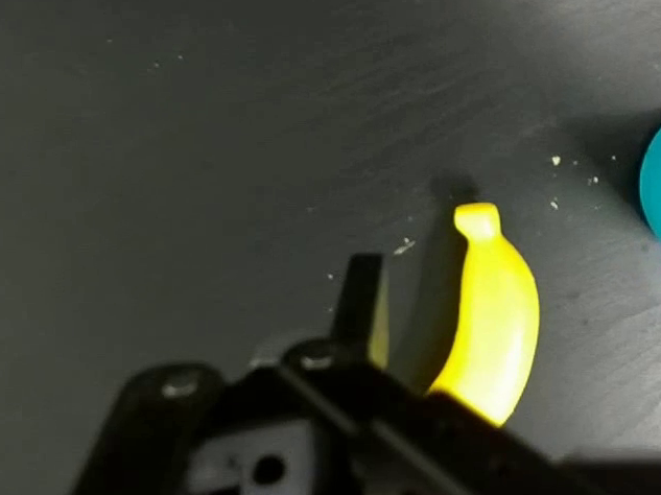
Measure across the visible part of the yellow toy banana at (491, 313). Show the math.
True size ≈ 2.8 cm
Edges: (459, 309), (537, 320)
Size in pixels = √((537 - 459)² + (320 - 309)²) = 79 px
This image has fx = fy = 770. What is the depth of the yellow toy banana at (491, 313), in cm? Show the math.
Depth = focal length × true size / size in pixels = 770 × 2.8 / 79 = 27.3 cm
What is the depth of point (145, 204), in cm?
26.6
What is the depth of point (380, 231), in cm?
27.8
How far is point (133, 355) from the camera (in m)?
0.283
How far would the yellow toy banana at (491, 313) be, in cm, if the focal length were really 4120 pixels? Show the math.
Depth = focal length × true size / size in pixels = 4120 × 2.8 / 79 = 146.0 cm
